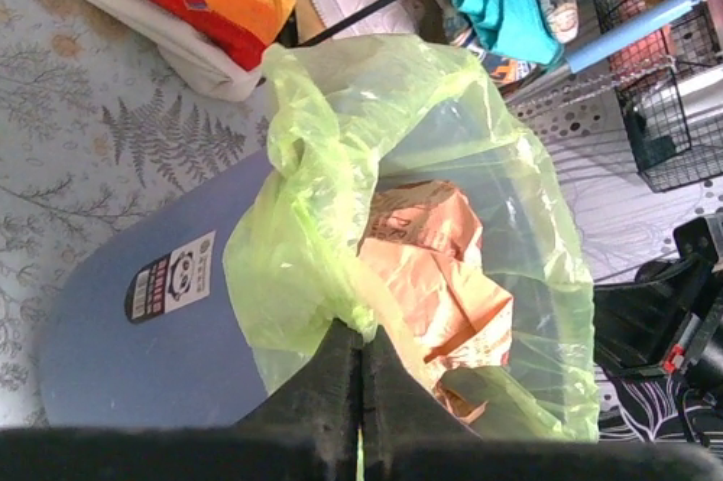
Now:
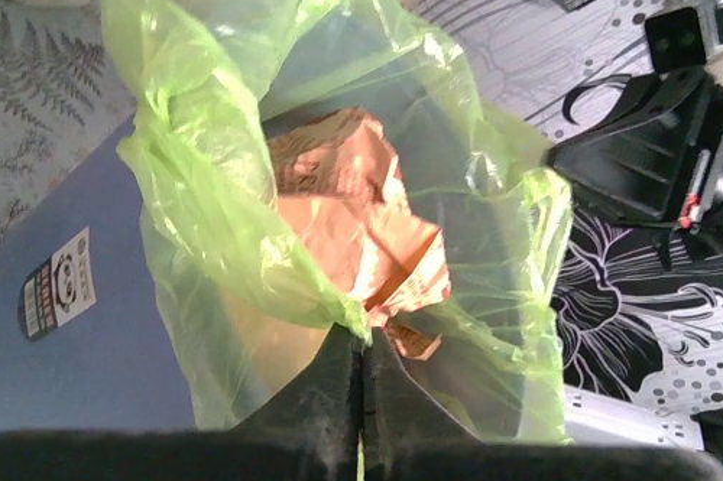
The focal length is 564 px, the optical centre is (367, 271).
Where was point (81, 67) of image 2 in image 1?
[224, 149]
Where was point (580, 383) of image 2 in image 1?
out of view
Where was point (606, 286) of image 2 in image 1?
hidden
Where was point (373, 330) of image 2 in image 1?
moved
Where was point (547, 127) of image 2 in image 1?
hidden
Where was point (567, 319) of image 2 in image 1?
out of view
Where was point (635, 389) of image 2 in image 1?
out of view
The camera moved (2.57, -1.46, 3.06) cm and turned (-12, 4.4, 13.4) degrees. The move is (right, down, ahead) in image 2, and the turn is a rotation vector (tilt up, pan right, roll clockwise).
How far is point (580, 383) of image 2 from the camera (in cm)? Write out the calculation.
Match in image 1: out of view, so can't triangulate
Estimated depth: about 89.5 cm
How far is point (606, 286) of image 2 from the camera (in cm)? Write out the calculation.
Match in image 1: hidden, so can't triangulate
Estimated depth: about 84.7 cm
